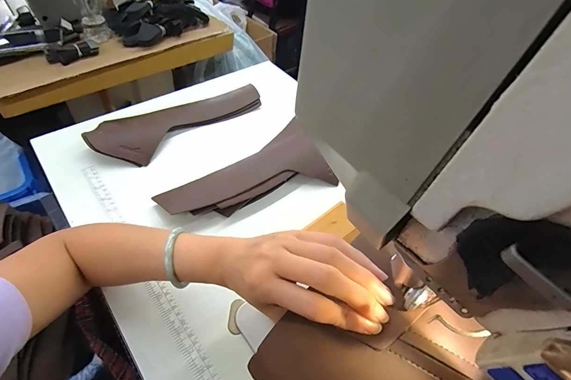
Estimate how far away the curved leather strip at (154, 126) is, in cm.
58.1
